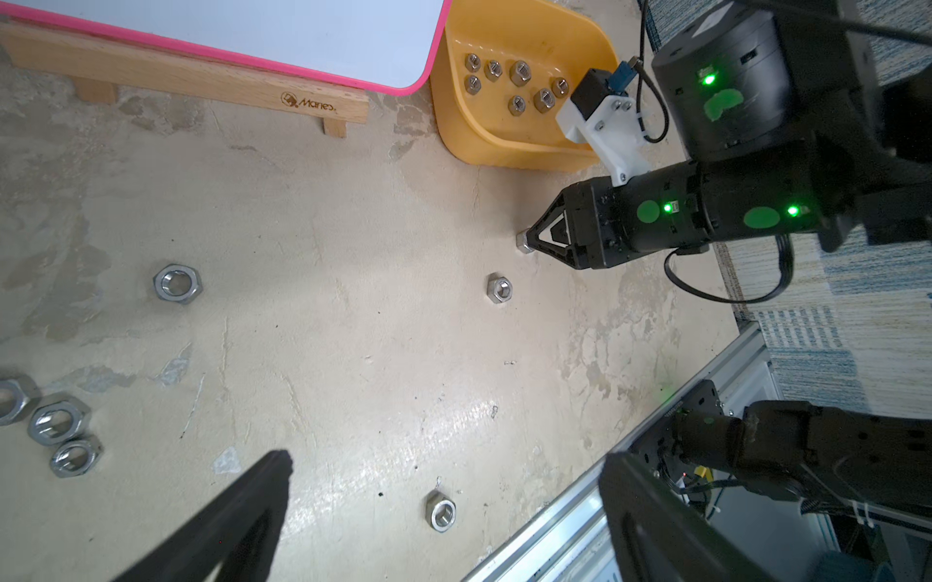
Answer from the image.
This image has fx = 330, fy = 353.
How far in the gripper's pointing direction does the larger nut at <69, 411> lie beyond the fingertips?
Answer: approx. 2.9 inches
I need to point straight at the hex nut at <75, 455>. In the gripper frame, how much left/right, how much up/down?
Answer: 8.7 inches left and 3.3 inches down
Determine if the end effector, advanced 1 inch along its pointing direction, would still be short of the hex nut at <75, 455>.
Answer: yes
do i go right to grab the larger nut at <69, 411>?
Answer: no
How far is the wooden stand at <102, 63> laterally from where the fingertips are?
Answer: 7.7 inches left
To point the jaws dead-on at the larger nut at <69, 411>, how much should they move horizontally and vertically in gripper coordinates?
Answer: 8.7 inches left and 2.4 inches down
